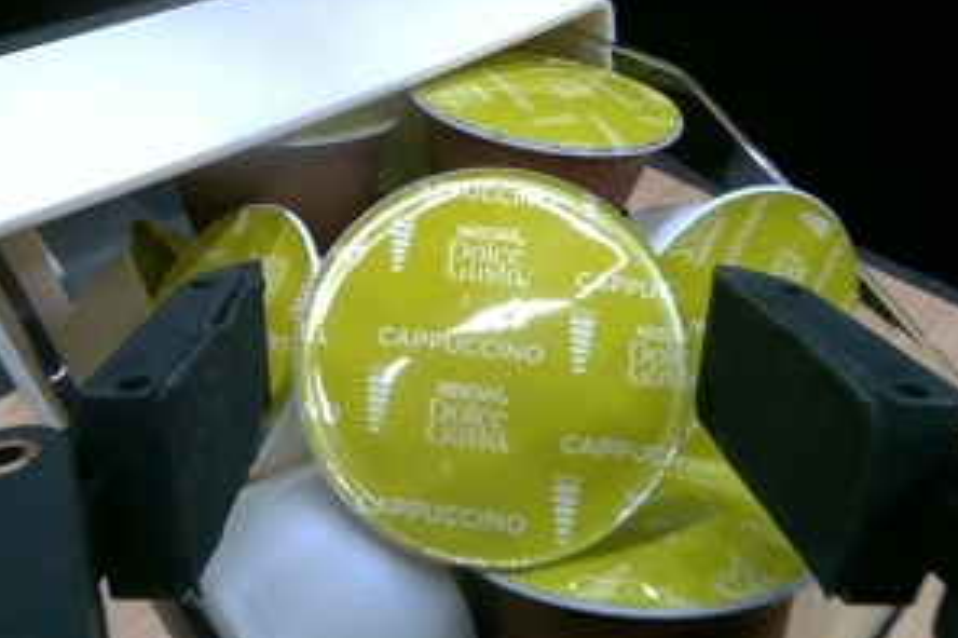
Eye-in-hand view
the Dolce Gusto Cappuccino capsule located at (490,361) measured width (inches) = 2
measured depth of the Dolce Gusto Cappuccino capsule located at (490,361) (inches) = 3
